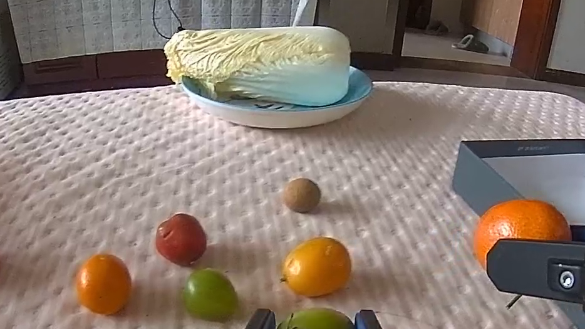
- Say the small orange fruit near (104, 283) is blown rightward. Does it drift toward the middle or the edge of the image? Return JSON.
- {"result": "the middle"}
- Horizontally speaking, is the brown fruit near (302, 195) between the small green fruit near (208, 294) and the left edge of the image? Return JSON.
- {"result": "no"}
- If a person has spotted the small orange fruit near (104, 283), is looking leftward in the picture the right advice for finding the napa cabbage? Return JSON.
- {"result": "no"}
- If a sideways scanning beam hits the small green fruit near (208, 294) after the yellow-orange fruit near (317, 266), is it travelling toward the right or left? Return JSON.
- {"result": "left"}
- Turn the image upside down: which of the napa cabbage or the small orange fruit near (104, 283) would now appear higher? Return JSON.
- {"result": "the small orange fruit"}
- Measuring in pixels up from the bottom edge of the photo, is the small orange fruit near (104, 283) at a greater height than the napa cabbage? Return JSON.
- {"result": "no"}
